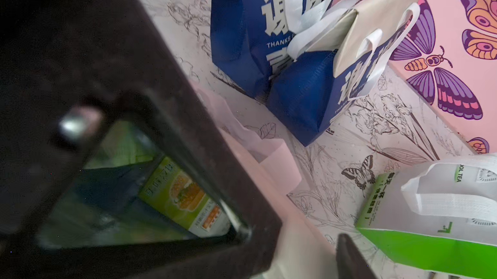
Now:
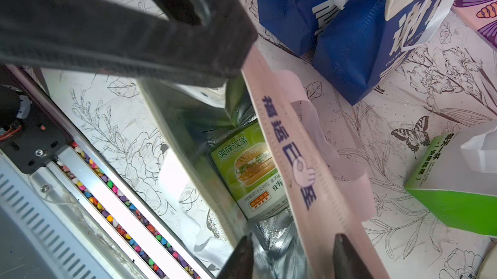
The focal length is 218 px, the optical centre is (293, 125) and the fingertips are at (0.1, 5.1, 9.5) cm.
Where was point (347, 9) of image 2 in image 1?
[299, 62]
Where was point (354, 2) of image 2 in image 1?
[306, 56]
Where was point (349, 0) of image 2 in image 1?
[302, 55]
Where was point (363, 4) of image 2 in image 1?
[314, 58]
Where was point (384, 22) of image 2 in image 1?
[333, 78]
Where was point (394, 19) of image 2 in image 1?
[341, 76]
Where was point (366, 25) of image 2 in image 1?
[316, 76]
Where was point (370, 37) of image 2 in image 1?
[321, 88]
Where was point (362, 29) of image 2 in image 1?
[313, 79]
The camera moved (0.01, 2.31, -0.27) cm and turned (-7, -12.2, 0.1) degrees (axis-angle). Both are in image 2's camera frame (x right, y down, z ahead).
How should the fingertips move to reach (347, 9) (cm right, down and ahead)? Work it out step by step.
In image 1: (299, 62)
Lens distortion: small, but non-square pixels can throw off triangulation
Depth: about 27.5 cm
Right of the camera: about 6.8 cm
Down from the camera: about -13.7 cm
From the fingertips = (right, down, depth) - fingertips = (6.8, -13.7, 27.5) - (0.1, 5.1, 9.5) = (6.7, -18.8, 18.0) cm
Would the fingertips close on that exact spot? no
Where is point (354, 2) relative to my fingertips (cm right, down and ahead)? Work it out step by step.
In image 1: (306, 56)
Lens distortion: small, but non-square pixels can throw off triangulation
Depth: about 26.2 cm
Right of the camera: about 7.3 cm
Down from the camera: about -13.8 cm
From the fingertips = (right, down, depth) - fingertips = (7.3, -13.8, 26.2) - (0.1, 5.1, 9.5) = (7.2, -18.9, 16.7) cm
Would the fingertips close on that exact spot? no
